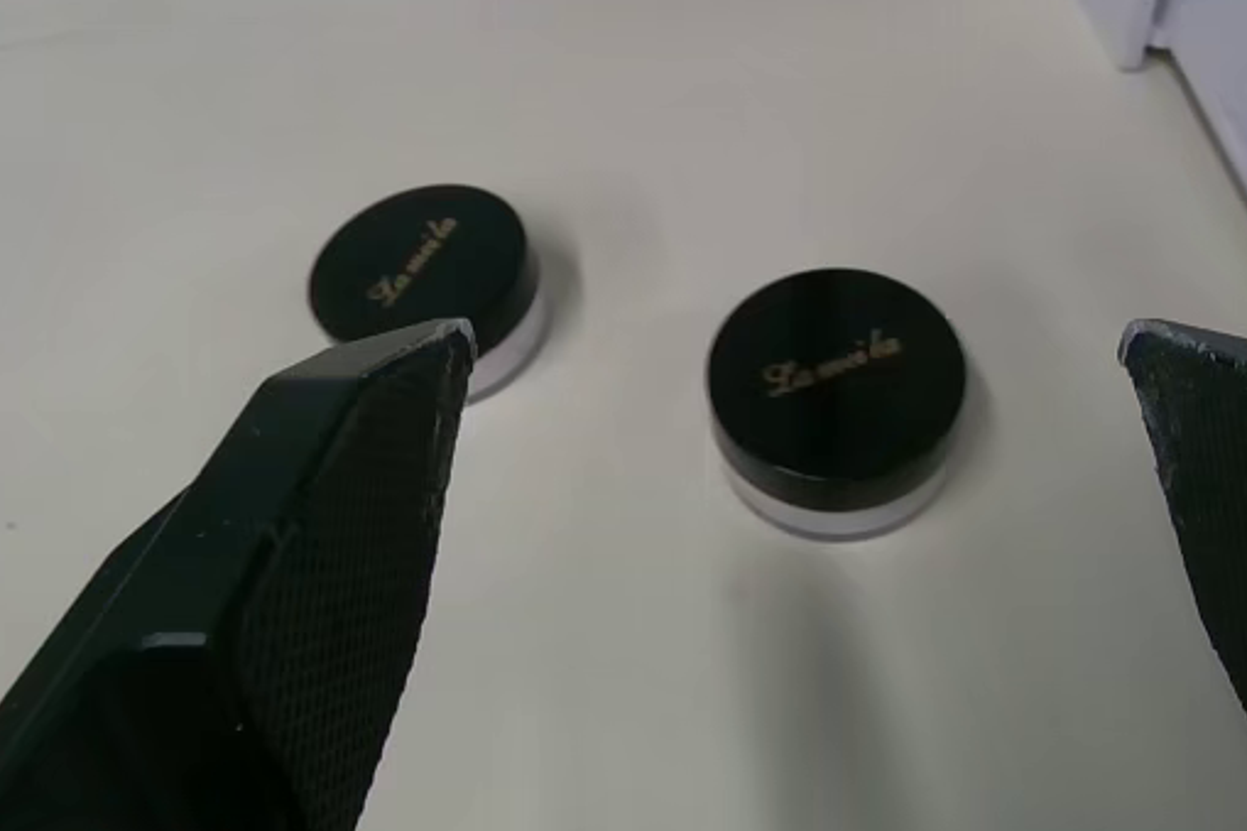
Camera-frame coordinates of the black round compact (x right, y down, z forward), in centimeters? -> 2.7, 2.0, 20.0
